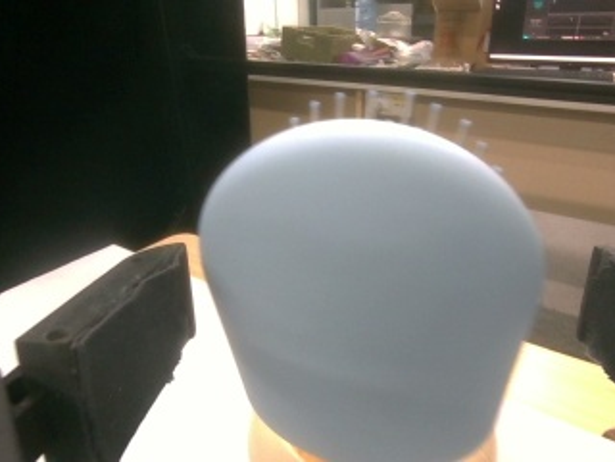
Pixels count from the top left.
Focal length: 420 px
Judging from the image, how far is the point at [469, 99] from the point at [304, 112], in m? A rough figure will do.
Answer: About 0.69 m, straight-line.
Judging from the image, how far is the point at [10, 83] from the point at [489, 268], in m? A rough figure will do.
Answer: About 1.32 m, straight-line.
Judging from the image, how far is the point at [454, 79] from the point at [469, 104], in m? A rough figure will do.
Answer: About 0.58 m, straight-line.
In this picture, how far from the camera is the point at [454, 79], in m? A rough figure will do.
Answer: Maybe 0.91 m.
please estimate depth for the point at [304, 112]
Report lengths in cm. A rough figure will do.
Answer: Estimated at 179 cm.
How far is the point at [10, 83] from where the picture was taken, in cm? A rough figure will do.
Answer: Around 109 cm.
